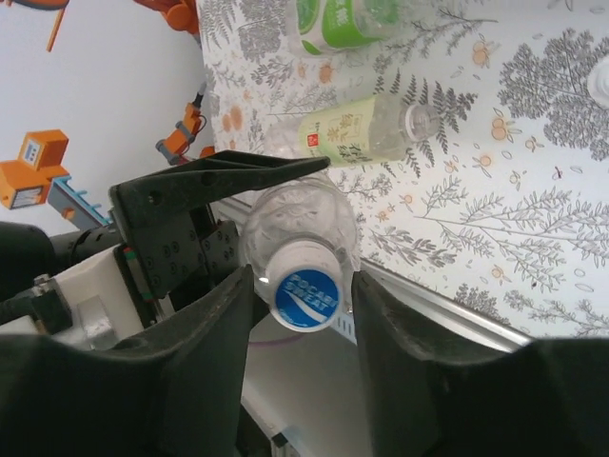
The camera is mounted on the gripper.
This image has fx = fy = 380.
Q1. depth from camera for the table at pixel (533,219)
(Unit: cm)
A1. 28.4 cm

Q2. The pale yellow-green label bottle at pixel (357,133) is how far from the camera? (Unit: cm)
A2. 33.3 cm

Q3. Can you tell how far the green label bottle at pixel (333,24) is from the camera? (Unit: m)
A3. 0.321 m

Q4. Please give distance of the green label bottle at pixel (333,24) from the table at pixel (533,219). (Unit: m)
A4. 0.229 m

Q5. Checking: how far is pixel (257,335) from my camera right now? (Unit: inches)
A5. 31.2 in

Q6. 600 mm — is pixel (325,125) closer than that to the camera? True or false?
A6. true

